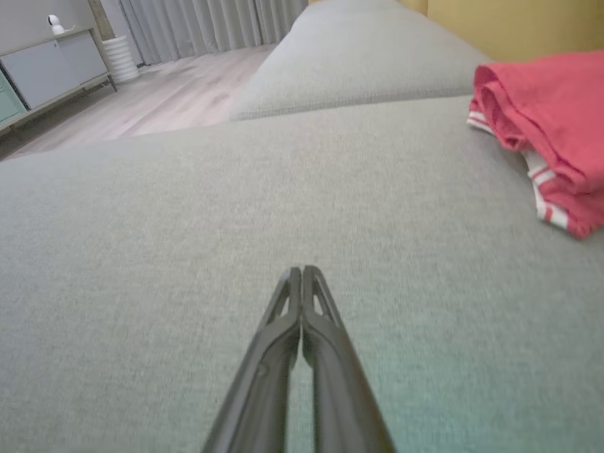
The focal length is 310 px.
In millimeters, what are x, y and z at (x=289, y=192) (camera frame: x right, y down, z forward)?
(-10, -27, 250)

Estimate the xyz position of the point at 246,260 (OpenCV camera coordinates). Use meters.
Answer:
(-0.037, 0.022, 0.202)

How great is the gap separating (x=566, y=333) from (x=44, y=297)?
0.31 m

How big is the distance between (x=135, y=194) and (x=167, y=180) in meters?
0.03

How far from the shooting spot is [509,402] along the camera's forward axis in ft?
0.41

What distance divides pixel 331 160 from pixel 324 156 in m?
0.01

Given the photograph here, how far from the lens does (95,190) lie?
311mm

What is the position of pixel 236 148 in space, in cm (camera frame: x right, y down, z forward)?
(-7.0, -8.3, 33.5)

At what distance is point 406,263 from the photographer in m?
0.18

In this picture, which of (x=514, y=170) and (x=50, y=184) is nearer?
(x=514, y=170)

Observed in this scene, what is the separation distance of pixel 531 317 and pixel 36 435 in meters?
0.26

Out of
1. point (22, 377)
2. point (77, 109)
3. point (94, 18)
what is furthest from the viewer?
point (94, 18)

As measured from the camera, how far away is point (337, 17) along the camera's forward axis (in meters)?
1.25

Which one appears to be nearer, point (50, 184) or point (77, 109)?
point (50, 184)

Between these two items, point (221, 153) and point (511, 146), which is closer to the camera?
point (511, 146)

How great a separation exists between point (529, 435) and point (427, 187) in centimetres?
16.2

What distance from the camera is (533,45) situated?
53.5cm

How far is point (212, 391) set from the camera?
0.15 meters

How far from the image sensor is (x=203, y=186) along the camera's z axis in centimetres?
27.9

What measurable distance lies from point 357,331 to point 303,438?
5.6cm

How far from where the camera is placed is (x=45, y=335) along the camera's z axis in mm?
186

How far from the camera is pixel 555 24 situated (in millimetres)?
482

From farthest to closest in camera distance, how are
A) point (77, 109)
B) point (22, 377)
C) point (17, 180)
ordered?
1. point (77, 109)
2. point (17, 180)
3. point (22, 377)
